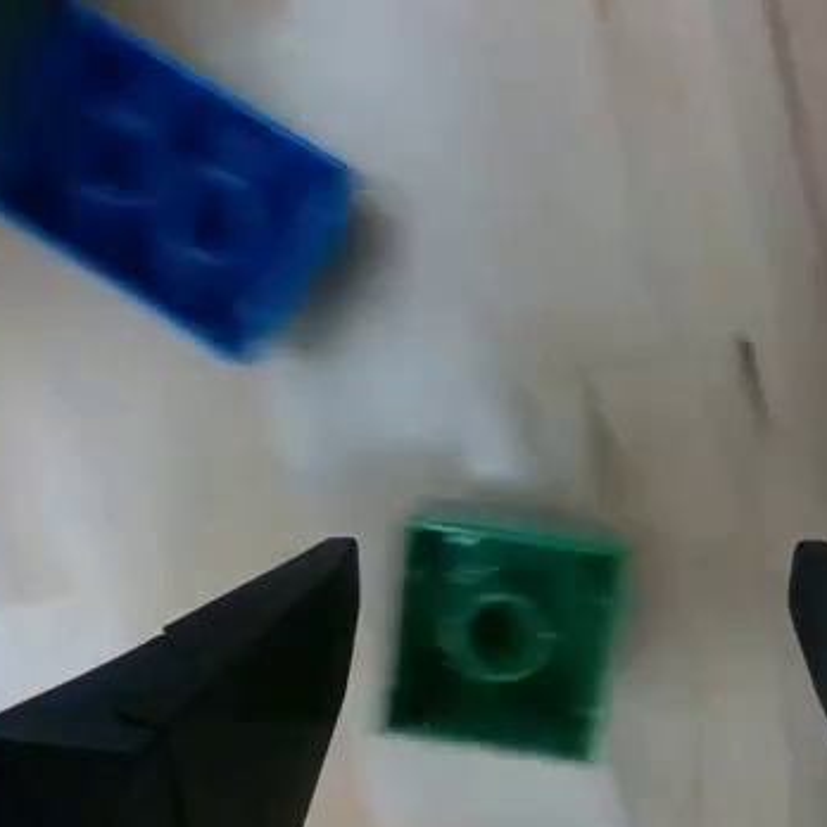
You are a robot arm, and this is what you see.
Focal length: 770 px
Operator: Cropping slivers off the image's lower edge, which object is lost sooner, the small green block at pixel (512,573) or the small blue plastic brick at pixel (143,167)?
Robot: the small green block
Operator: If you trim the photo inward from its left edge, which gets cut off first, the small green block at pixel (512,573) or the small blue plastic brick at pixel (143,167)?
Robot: the small blue plastic brick
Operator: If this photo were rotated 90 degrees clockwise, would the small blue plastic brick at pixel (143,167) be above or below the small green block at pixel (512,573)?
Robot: above
